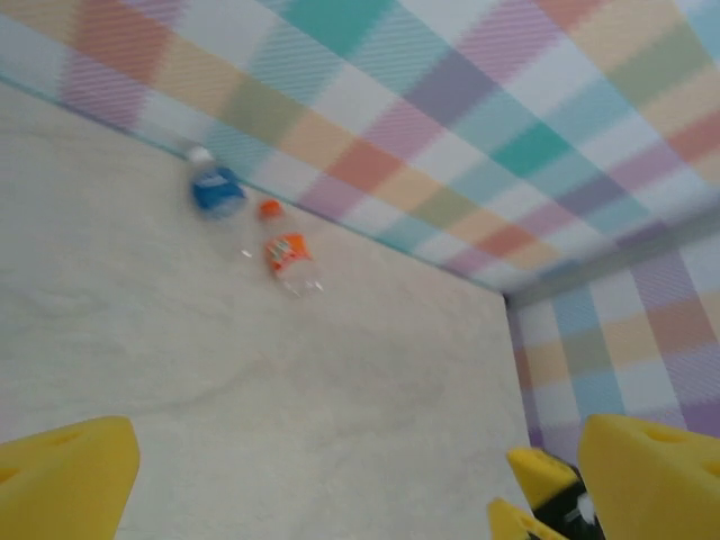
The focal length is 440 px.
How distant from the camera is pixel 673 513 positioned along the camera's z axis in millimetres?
68

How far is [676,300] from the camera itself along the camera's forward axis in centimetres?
80.1

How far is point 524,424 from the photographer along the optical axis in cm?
87.8

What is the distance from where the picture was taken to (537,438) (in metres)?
0.930

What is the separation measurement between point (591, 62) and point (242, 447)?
2.030 feet

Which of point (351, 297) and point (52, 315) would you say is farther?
point (351, 297)

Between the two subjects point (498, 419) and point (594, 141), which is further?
point (498, 419)

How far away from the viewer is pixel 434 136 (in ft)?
2.046

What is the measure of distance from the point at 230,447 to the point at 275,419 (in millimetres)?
67

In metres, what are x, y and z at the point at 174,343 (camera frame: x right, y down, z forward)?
(-0.210, 0.085, 0.518)

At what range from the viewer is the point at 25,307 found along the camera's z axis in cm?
43.9

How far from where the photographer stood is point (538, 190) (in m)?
0.729

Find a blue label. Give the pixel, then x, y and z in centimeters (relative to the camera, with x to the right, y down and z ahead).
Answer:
[215, 189], at (-17.9, -10.6, 57.1)

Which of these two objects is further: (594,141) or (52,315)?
(594,141)

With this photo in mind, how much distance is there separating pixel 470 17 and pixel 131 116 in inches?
17.37

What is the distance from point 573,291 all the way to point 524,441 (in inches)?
13.37

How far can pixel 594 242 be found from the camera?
0.868 meters

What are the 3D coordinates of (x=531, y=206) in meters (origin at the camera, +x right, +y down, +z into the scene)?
(0.309, -0.113, 0.766)
